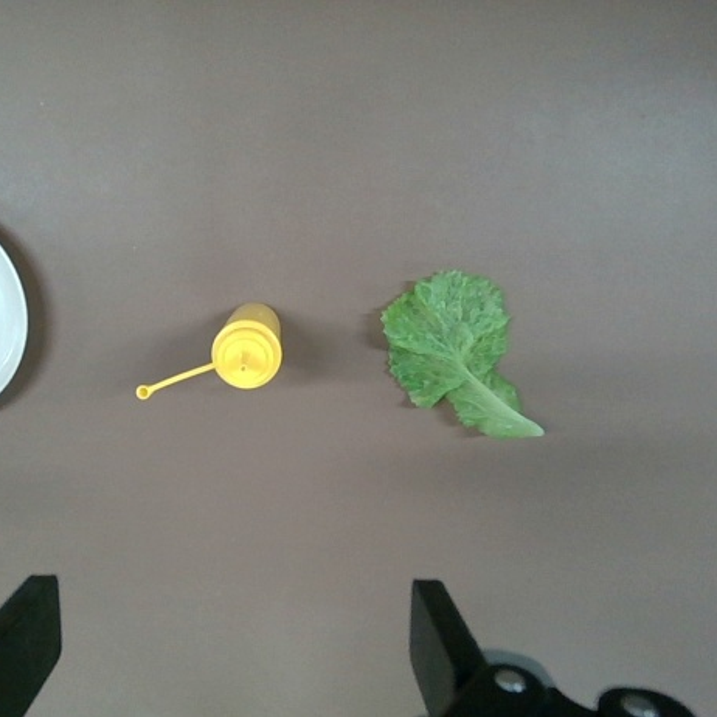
- Looking from the camera, where would a wedge on the yellow squeeze bottle @ 247,353 stop it from drifting sideways into the leaf @ 447,325, left or right?
- right
- As a shutter curtain closes across the frame starting from the right, which is hidden last, the leaf @ 447,325 or the yellow squeeze bottle @ 247,353?
- the yellow squeeze bottle
